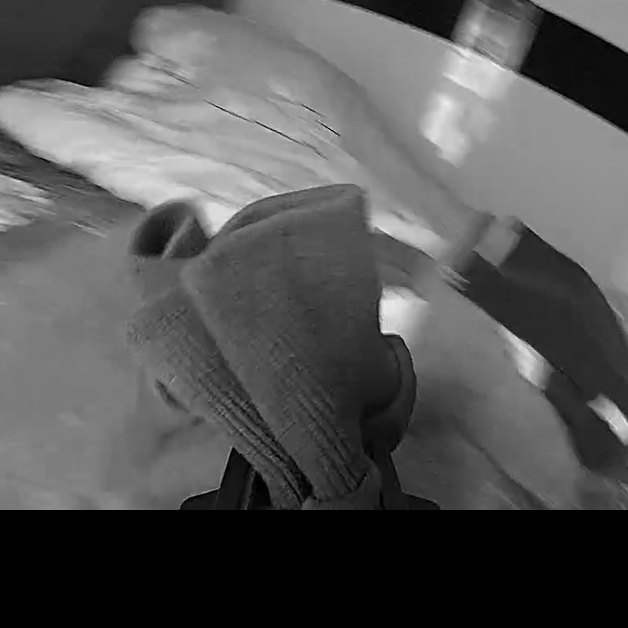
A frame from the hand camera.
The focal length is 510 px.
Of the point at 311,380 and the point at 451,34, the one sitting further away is the point at 451,34.
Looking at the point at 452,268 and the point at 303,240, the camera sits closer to the point at 303,240.
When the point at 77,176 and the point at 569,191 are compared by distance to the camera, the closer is the point at 77,176.
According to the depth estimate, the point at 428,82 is 1713 millimetres from the camera.
